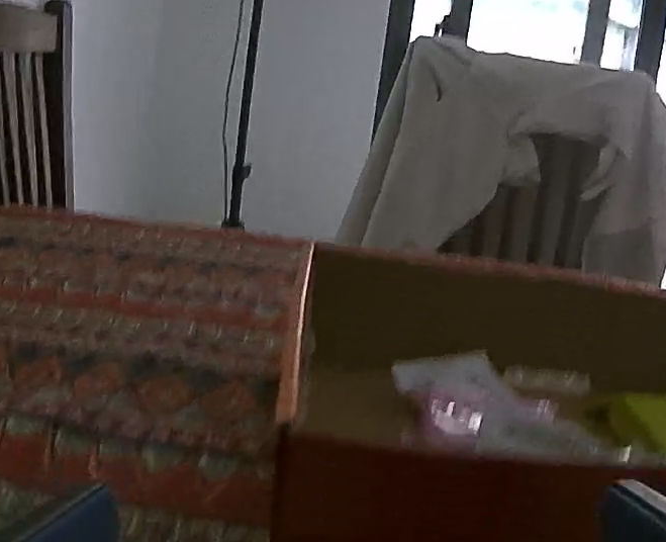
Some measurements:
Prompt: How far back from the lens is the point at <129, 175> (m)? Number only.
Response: 1.78

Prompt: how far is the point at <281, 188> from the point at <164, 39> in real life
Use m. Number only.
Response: 0.50

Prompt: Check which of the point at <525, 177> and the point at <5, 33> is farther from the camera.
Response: point at <525, 177>

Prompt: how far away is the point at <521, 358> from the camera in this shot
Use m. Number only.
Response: 0.46

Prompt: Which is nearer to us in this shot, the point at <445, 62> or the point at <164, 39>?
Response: point at <445, 62>

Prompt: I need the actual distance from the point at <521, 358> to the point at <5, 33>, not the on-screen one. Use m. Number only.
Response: 0.80

